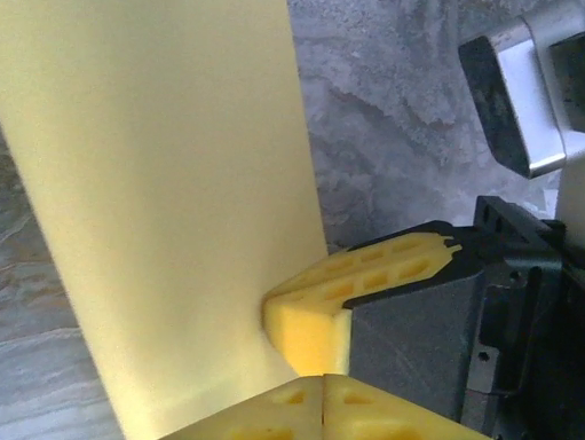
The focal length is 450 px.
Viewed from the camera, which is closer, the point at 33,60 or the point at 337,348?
the point at 33,60

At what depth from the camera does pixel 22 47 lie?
0.317 ft

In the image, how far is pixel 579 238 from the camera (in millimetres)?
134

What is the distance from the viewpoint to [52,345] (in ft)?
0.37

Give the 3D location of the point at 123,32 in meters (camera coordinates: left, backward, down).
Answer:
(0.040, -0.109, -0.044)

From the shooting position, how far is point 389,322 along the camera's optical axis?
0.12 m

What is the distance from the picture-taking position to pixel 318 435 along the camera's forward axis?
65mm

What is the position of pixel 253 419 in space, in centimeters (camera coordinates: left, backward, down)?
(0.6, -7.1, 3.2)

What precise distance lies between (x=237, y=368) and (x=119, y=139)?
0.08 m

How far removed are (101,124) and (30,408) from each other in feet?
0.24

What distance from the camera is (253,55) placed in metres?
0.14

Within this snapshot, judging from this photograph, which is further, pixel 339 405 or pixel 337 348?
pixel 337 348

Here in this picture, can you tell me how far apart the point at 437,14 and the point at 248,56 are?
0.10 metres

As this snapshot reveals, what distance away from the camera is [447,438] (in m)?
0.06

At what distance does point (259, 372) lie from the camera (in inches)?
6.14

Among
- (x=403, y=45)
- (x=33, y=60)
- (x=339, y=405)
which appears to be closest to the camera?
(x=339, y=405)

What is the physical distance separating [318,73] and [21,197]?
9.6cm

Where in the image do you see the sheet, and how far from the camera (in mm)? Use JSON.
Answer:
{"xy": [159, 186], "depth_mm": 121}
